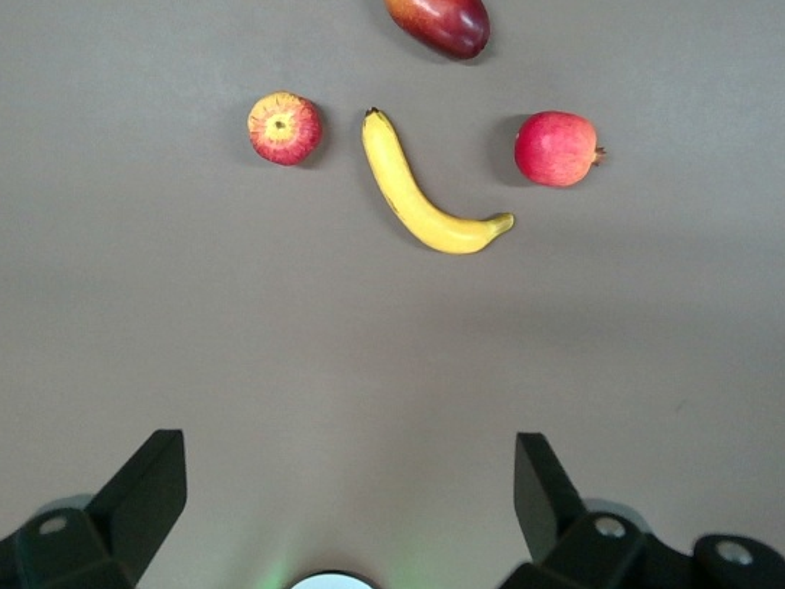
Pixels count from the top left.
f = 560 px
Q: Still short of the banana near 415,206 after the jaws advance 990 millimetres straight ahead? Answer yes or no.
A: No
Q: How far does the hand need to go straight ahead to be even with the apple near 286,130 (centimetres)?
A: 38.9 centimetres
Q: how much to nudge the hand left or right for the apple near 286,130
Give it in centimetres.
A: 8.5 centimetres left
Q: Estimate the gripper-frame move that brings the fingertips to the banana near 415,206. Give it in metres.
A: 0.041 metres right, 0.070 metres up and 0.420 metres forward
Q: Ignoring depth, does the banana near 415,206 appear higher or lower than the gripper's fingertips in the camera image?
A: Higher
